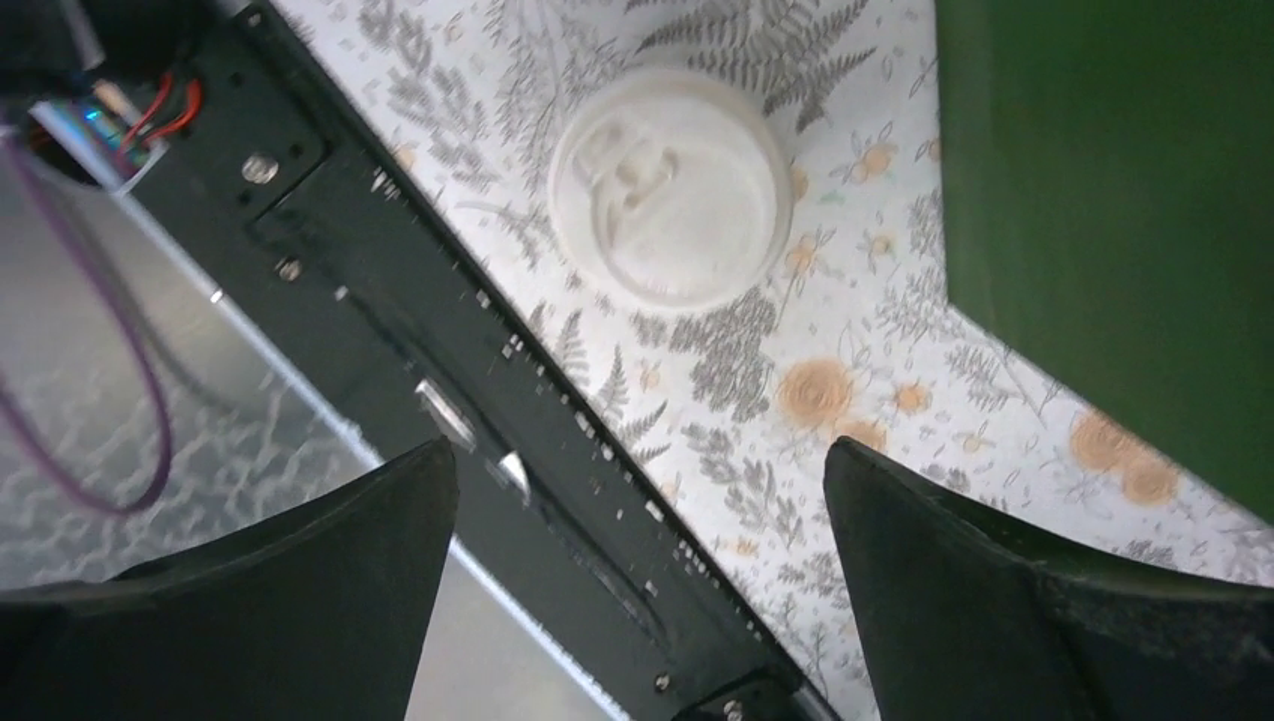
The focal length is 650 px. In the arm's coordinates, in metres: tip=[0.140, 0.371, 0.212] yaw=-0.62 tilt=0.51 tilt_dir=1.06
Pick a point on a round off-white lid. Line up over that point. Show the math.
Round off-white lid: pixel (670, 181)
Where the gripper would land: (660, 316)
Offset right in the image: about 0.004 m
Offset up in the image: about 0.050 m
Image right, in the arm's axes = (cos(yaw), sin(yaw)) = (cos(-0.62), sin(-0.62)) = (0.814, -0.581)
Image up, in the arm's axes = (-sin(yaw), cos(yaw)) = (0.581, 0.814)
Move = offset right * image right + offset up * image up = 0.004 * (0.814, -0.581) + 0.050 * (0.581, 0.814) = (0.032, 0.038) m
New position = tip + move = (0.140, 0.371) + (0.032, 0.038) = (0.172, 0.409) m
Distance to move = sqrt(0.032^2 + 0.038^2) = 0.050 m
Already lined up (within 0.02 m)? 0.050 >= 0.02, so no
